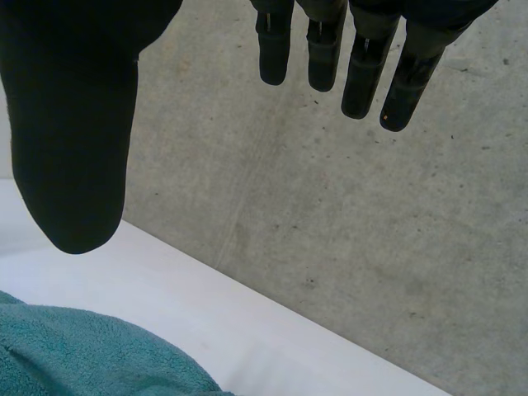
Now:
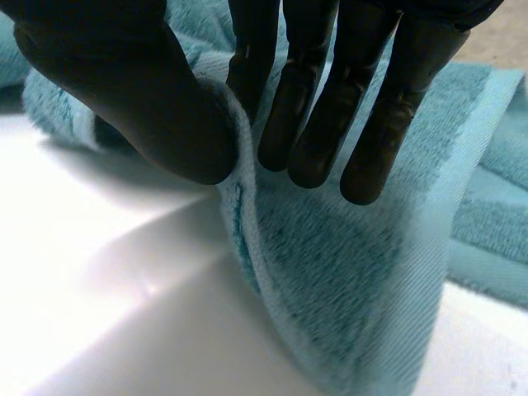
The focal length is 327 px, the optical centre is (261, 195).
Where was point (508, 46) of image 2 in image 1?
[314, 261]
